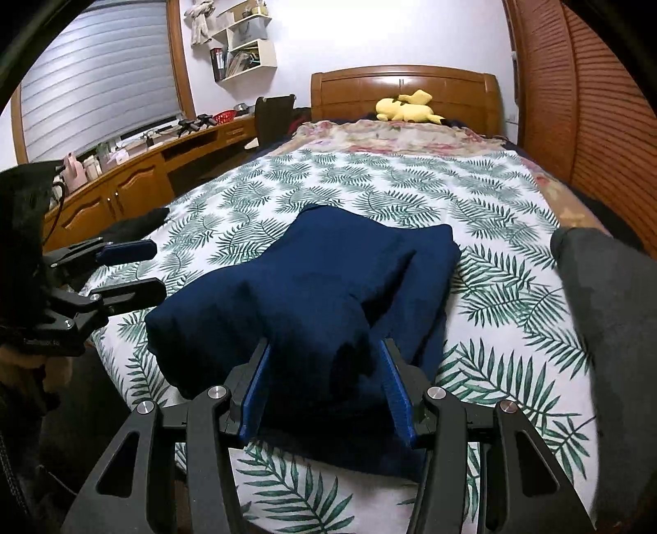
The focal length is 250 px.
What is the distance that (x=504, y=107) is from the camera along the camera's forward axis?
46.95 inches

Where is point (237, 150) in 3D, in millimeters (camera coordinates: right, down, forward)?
(-661, -953, 1592)

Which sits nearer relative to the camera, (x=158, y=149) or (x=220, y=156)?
(x=158, y=149)

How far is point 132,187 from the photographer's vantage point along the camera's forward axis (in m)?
0.90

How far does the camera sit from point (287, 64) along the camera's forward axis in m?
1.50

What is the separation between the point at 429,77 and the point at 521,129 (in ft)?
2.44

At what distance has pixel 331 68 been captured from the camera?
145.4 cm

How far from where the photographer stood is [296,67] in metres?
1.50

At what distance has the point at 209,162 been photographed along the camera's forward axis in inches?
55.20

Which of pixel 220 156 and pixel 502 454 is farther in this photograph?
pixel 220 156

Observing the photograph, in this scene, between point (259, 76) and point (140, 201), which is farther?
point (259, 76)

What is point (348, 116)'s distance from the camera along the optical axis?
160.7 centimetres

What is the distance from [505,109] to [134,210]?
2450 mm

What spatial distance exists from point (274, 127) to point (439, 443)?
1.61 meters

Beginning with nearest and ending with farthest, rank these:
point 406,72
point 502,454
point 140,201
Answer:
point 502,454, point 140,201, point 406,72

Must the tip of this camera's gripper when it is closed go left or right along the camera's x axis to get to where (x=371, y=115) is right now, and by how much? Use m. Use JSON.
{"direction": "right", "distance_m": 0.313}

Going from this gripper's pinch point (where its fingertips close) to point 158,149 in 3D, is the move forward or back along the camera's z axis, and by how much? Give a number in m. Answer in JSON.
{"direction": "forward", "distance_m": 0.873}

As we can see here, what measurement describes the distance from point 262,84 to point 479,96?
5.665ft

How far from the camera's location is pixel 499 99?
116.0 cm

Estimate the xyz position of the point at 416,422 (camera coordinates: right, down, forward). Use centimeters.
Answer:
(2.8, 4.5, 6.8)

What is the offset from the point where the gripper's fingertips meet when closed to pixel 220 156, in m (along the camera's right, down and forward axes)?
(-0.731, -0.884, 1.345)

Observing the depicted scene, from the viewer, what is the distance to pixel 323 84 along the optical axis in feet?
5.05

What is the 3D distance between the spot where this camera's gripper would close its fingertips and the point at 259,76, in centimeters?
231.1

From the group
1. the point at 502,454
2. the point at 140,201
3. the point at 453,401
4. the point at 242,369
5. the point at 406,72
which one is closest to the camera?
the point at 502,454

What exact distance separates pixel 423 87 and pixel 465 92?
0.32 meters

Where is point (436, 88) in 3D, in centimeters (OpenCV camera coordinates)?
(77.4, -137.4, 130.1)

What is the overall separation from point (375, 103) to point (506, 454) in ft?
6.58
